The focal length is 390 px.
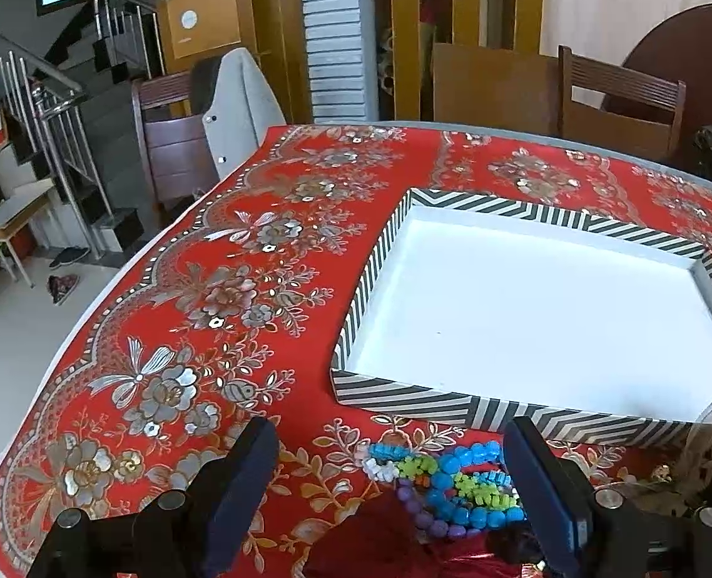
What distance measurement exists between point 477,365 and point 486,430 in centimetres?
5.0

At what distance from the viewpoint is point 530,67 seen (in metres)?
0.842

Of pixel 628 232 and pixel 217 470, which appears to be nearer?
pixel 217 470

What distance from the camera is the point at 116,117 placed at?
2.120m

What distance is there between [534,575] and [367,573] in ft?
0.285

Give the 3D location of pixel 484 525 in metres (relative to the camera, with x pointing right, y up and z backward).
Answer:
(0.059, -0.111, -0.149)

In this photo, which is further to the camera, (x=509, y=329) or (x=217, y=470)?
(x=509, y=329)

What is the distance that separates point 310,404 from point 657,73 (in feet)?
4.237

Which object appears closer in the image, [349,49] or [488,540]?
[488,540]

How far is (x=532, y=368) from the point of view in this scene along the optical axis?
23.5cm

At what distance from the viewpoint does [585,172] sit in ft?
1.590

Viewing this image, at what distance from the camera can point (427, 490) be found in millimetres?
173

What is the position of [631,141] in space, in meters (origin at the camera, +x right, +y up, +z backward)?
(0.726, 0.423, -0.789)

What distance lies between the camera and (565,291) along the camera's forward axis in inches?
11.38

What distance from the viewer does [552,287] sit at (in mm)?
293

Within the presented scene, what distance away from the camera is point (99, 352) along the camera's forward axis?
0.288 meters

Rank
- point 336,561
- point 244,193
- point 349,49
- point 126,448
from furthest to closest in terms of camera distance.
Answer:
point 349,49, point 244,193, point 126,448, point 336,561

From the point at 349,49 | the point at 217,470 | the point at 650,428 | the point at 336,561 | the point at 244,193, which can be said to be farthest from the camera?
the point at 349,49

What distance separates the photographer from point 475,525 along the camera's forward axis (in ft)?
0.495

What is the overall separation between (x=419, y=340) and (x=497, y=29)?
43.39 inches

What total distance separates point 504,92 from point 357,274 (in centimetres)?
89.0

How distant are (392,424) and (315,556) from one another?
9.9 centimetres

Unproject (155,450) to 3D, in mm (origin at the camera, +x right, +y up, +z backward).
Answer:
(-135, -102, -213)
